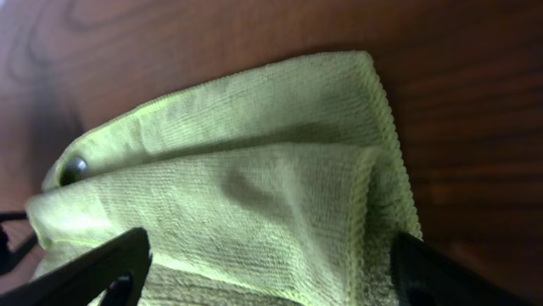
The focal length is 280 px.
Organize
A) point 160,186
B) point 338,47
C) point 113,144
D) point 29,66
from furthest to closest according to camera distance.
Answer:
1. point 29,66
2. point 113,144
3. point 160,186
4. point 338,47

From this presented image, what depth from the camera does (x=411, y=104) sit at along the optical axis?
0.095 metres

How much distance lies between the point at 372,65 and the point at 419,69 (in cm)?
1.7

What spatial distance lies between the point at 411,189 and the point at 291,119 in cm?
5.1

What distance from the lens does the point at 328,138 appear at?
103 mm

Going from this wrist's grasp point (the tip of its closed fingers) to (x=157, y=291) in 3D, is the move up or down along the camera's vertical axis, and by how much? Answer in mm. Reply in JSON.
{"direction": "down", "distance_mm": 40}

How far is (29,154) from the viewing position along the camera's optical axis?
0.321 meters

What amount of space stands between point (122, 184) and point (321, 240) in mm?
121

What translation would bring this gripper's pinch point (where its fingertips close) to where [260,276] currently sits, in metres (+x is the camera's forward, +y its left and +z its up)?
(0.011, 0.003, -0.013)

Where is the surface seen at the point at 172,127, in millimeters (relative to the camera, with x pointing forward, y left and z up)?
(154, 54, 13)

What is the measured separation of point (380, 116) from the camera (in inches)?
3.66

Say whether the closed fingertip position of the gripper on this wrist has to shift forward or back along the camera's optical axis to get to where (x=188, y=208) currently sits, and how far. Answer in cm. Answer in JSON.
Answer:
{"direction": "forward", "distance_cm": 3.0}

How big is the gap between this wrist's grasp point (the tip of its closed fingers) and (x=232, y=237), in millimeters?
23

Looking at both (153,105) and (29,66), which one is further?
(29,66)

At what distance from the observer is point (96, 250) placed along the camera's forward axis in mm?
73

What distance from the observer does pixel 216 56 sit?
0.147m

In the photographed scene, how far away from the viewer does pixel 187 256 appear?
0.407ft

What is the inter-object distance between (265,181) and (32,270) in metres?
0.378

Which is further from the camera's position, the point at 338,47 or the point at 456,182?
the point at 338,47

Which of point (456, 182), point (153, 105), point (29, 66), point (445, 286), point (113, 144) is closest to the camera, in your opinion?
point (445, 286)

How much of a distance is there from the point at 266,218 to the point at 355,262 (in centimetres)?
3.6

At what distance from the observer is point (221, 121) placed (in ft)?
0.428

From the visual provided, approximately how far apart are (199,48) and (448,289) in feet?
0.495

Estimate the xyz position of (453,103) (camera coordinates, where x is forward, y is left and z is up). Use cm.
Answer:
(8.8, -6.0, 1.6)

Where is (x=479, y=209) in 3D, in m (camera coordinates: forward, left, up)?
(0.085, -0.066, -0.018)

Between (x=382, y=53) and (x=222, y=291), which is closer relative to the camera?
(x=382, y=53)

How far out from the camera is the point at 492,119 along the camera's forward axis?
0.083 m
